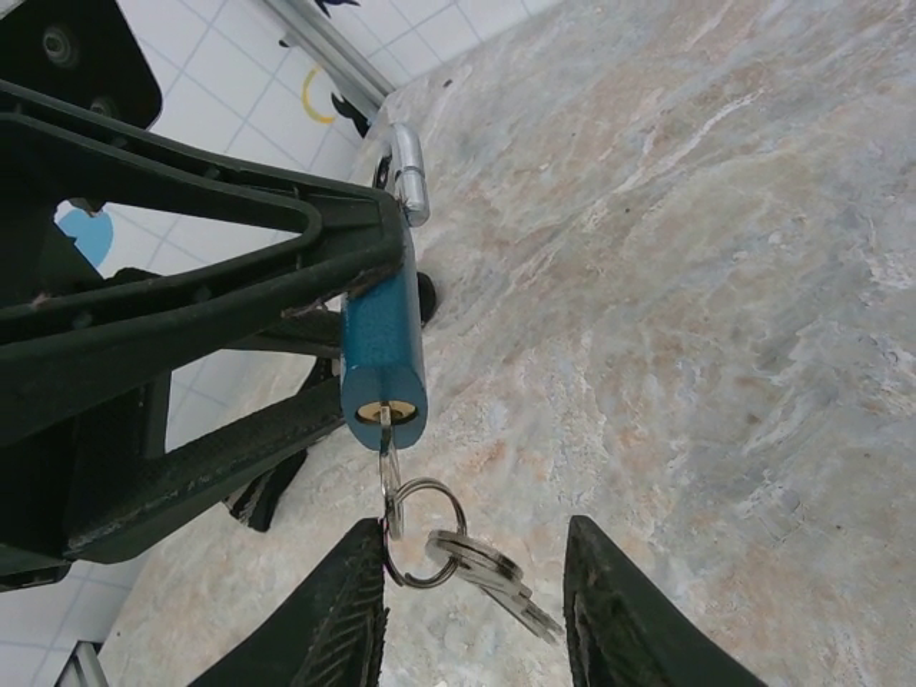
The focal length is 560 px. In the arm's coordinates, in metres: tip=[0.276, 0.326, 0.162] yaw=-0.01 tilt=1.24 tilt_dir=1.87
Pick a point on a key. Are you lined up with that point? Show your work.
Key: pixel (387, 430)
Going straight down, the gripper lands at: (777, 661)
Error right in the picture ≈ -0.005 m
Error up in the picture ≈ 0.018 m
Picture right, in the arm's axes = (cos(yaw), sin(yaw)) = (cos(-0.01), sin(-0.01)) = (1.000, -0.010)
Picture up, in the arm's axes = (-sin(yaw), cos(yaw)) = (0.010, 1.000)
Move = error right * picture right + error up * picture up = -0.005 * (1.000, -0.010) + 0.018 * (0.010, 1.000) = (-0.005, 0.018) m
Target = tip + move = (0.276, 0.326) + (-0.005, 0.018) = (0.271, 0.344) m
Distance to move = sqrt((-0.005)^2 + 0.018^2) = 0.019 m
Lined up (within 0.02 m)? 0.019 < 0.02, so yes
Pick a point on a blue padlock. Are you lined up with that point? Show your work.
Blue padlock: pixel (384, 351)
Going straight down, the gripper lands at: (777, 661)
Error right in the picture ≈ 0.008 m (measured parallel to the ground, though from here the point appears left of the landing spot)
Error up in the picture ≈ 0.022 m
Picture right, in the arm's axes = (cos(yaw), sin(yaw)) = (cos(-0.01), sin(-0.01)) = (1.000, -0.010)
Picture up, in the arm's axes = (-sin(yaw), cos(yaw)) = (0.010, 1.000)
Move = error right * picture right + error up * picture up = 0.008 * (1.000, -0.010) + 0.022 * (0.010, 1.000) = (0.008, 0.022) m
Target = tip + move = (0.276, 0.326) + (0.008, 0.022) = (0.284, 0.348) m
Distance to move = sqrt(0.008^2 + 0.022^2) = 0.023 m
Lined up (within 0.02 m)? 0.023 >= 0.02, so no
